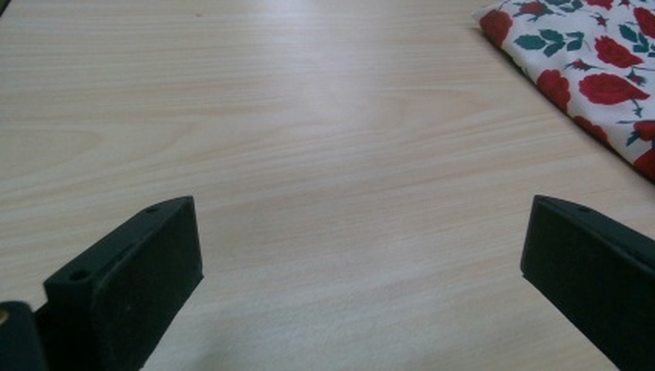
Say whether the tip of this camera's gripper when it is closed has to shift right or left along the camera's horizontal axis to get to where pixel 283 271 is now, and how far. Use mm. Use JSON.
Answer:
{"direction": "left", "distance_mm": 27}

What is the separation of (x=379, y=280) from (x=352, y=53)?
0.17 m

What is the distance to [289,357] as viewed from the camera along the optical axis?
11.0 centimetres

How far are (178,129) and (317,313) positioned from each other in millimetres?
117

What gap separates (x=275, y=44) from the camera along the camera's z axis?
237 millimetres

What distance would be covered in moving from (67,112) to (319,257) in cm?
15.2

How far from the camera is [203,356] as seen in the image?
4.24 inches

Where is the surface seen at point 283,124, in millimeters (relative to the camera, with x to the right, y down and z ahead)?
(-24, -34, 183)

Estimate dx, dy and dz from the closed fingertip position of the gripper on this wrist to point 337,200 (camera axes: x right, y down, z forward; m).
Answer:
(-0.005, -0.001, 0.040)

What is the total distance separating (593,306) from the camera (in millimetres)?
66

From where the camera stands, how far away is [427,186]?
165mm

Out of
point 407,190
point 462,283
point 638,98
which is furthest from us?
point 638,98

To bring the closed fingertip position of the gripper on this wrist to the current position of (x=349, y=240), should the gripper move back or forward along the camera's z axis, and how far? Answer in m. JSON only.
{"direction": "forward", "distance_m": 0.027}

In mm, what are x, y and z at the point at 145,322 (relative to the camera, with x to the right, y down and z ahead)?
(-37, 28, 67)

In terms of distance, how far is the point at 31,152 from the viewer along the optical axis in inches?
6.02

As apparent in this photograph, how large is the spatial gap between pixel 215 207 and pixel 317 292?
0.188 ft

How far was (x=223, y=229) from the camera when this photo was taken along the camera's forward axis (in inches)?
5.43

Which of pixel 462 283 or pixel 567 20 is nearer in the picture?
pixel 462 283

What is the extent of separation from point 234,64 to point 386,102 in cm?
10.1

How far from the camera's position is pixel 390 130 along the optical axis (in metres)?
0.19

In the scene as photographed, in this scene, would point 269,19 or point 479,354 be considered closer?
point 479,354

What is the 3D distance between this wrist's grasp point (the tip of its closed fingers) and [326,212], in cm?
3.7

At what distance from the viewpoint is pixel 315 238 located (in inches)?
5.50

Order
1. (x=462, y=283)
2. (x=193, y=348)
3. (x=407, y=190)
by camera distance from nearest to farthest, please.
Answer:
1. (x=193, y=348)
2. (x=462, y=283)
3. (x=407, y=190)

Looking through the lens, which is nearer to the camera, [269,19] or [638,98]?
[638,98]

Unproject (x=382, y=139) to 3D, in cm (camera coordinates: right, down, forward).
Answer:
(3.0, -2.5, 18.3)
